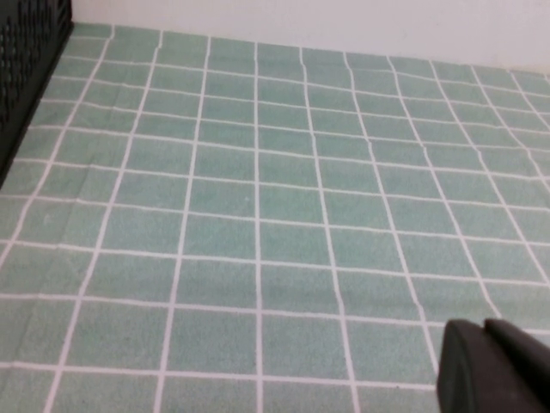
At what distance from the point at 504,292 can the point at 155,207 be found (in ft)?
0.746

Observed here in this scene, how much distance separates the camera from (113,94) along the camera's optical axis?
16.73 inches

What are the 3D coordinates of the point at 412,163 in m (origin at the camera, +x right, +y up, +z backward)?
(0.116, 0.040, -0.419)

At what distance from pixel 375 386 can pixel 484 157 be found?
25.8 cm

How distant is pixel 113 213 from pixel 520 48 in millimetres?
483

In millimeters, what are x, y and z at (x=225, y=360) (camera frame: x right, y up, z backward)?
(-21, -74, -261)

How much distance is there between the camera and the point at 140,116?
0.408 meters

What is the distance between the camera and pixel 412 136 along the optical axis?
0.449 metres

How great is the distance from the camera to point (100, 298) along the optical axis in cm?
27.4

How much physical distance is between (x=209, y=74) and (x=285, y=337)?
0.283 meters

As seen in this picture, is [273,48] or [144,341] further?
[273,48]

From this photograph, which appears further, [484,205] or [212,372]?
[484,205]

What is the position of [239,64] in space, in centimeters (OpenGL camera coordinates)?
(-2.8, 14.3, -49.9)

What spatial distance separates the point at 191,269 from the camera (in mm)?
300

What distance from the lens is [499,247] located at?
0.361m

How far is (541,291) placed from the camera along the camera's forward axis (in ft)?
1.104

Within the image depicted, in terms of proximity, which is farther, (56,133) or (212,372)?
(56,133)

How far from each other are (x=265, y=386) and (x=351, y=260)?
0.348ft

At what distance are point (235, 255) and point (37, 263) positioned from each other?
0.359 feet

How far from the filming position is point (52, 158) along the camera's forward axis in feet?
1.152

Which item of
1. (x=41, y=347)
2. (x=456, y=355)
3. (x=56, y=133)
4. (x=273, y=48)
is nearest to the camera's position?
(x=456, y=355)

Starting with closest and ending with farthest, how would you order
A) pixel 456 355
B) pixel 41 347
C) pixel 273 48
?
pixel 456 355, pixel 41 347, pixel 273 48

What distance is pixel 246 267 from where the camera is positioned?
0.309m
